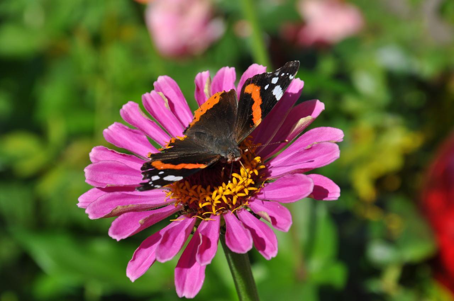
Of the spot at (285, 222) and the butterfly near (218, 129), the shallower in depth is the spot at (285, 222).
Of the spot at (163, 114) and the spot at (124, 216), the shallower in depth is the spot at (124, 216).
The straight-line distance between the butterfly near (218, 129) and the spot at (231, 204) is 1 inch.
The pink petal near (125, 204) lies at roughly 8 inches from the camera.
